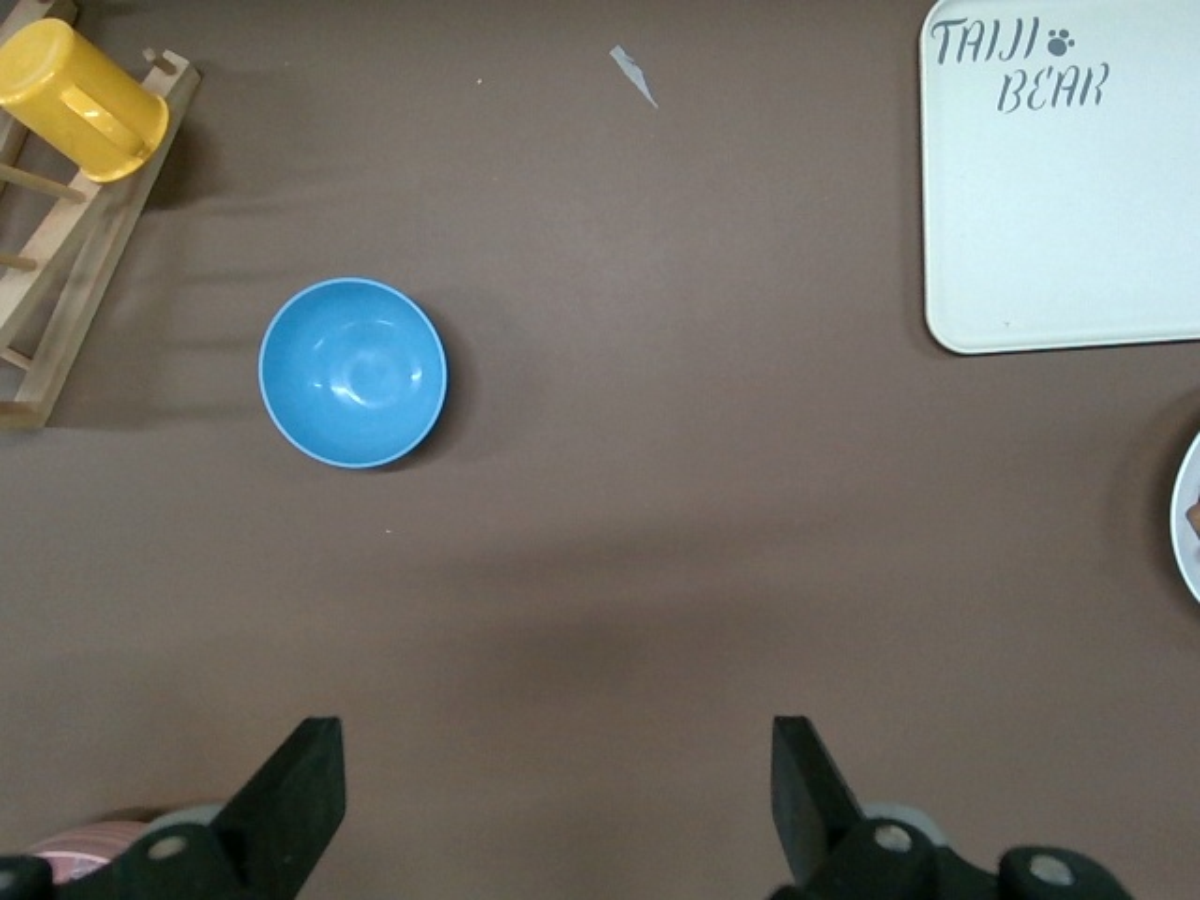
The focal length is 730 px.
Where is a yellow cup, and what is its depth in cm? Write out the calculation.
Location: (75, 98)
Edge pixels: (45, 139), (110, 58)
Apparent size = √((110 - 45)² + (139 - 58)²) = 104 px
Real size ≈ 6.6 cm
Depth = focal length × real size / apparent size = 730 × 6.6 / 104 = 46.3 cm
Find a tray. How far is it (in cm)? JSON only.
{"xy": [1050, 282], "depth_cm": 55.1}
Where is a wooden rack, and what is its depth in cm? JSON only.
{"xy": [57, 282], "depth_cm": 55.2}
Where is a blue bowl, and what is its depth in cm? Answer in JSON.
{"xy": [353, 372], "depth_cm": 55.0}
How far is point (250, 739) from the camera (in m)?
0.592
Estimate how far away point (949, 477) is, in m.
0.567
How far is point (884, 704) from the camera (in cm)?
58.4
